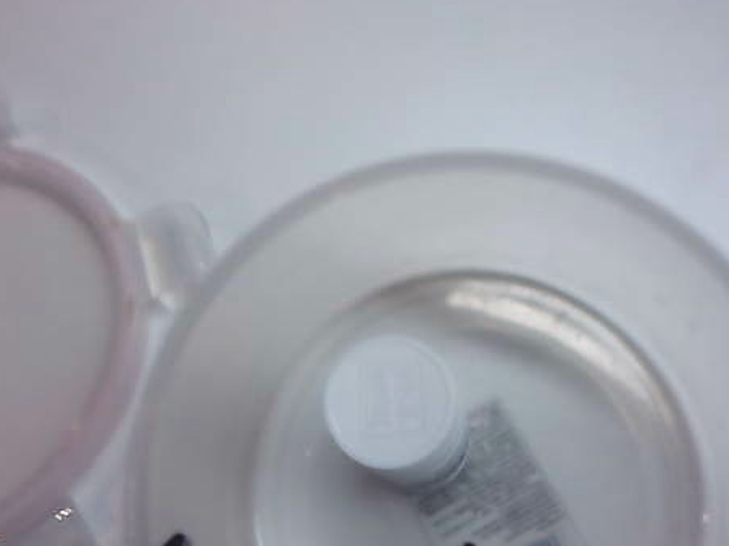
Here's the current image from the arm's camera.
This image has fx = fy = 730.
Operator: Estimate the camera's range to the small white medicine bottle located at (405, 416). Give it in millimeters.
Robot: Roughly 170 millimeters from the viewpoint.
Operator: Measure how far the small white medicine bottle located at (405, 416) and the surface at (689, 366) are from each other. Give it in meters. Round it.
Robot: Roughly 0.11 meters.
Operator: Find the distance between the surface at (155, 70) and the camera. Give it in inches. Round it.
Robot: 12 inches from the camera.
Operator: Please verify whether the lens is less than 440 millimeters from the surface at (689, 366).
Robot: yep
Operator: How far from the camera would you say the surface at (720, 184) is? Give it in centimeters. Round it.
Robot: It's roughly 24 centimeters from the lens.
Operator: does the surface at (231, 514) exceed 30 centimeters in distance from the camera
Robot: nope
